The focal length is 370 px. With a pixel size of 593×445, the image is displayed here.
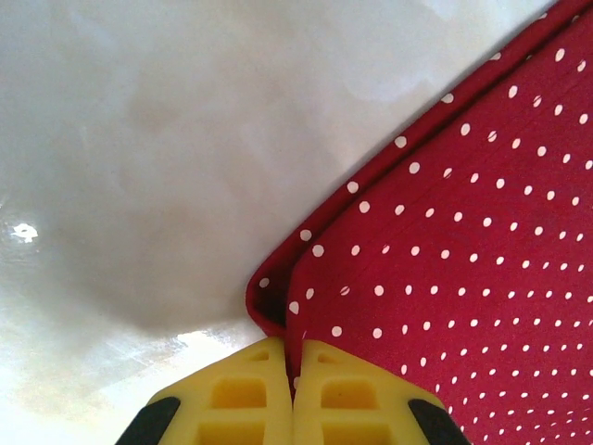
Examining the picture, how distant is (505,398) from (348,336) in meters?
0.10

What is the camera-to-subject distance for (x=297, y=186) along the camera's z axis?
92mm

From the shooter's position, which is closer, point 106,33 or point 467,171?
point 106,33

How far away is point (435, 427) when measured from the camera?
5.5 cm

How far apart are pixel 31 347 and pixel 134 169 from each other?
0.05m

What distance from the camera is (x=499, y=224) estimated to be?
11.4 cm

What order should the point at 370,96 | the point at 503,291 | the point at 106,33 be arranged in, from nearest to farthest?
1. the point at 106,33
2. the point at 370,96
3. the point at 503,291

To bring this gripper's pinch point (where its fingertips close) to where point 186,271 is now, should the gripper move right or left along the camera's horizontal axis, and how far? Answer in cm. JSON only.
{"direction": "left", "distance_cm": 2.6}

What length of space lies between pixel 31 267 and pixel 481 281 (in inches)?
4.98

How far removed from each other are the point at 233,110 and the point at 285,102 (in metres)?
0.01

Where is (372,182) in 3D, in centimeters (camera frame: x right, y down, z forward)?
(2.1, -1.1, 9.4)

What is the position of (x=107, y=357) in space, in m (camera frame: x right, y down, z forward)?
(-0.046, 0.033, 0.091)

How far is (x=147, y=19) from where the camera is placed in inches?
2.70

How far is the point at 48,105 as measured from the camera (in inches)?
2.69

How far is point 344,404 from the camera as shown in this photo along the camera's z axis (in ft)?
0.24

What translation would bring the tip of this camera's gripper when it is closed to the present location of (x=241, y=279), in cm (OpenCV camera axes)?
(-1.4, -2.0, 0.2)

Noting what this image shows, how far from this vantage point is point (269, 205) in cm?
9.1

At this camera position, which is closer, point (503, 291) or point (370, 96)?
point (370, 96)

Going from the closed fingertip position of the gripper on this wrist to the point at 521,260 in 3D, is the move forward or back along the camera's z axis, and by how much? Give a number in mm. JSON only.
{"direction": "forward", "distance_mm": 29}

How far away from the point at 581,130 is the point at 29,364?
166 mm

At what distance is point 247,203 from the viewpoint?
0.291 ft

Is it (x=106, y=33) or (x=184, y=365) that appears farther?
(x=184, y=365)

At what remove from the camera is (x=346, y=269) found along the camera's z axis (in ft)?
0.32

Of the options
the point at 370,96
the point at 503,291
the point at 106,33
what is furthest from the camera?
the point at 503,291

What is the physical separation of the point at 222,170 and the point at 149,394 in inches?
2.58

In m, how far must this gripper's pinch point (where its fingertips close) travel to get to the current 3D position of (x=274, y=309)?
0.01

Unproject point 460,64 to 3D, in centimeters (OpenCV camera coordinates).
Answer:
(4.4, -4.2, 9.5)
